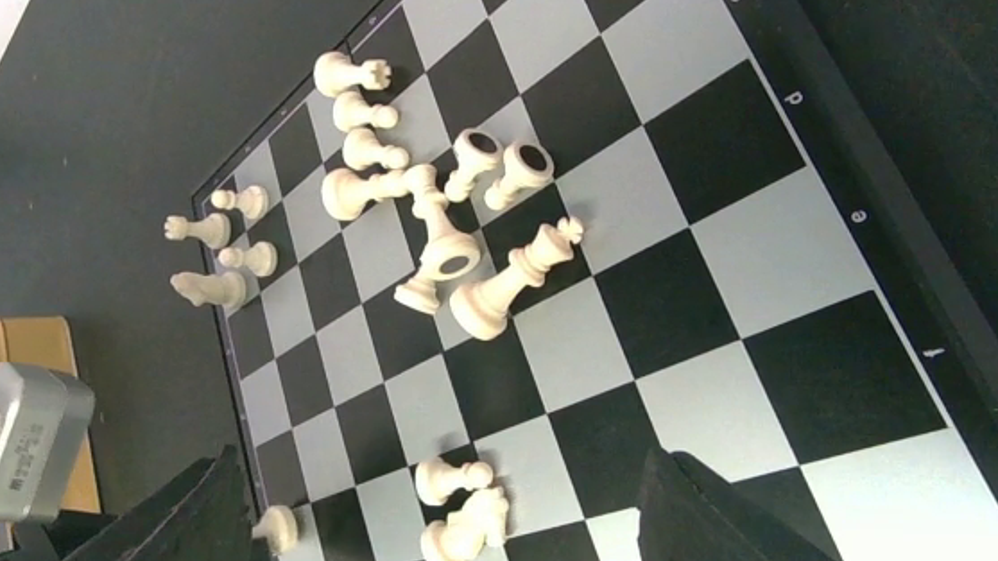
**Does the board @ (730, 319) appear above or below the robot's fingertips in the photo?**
In the photo, the board @ (730, 319) is above the robot's fingertips.

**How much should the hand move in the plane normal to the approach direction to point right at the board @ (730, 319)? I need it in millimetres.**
Move the gripper 73 millimetres right and 21 millimetres down.

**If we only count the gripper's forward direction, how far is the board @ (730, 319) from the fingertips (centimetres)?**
Approximately 8 centimetres.

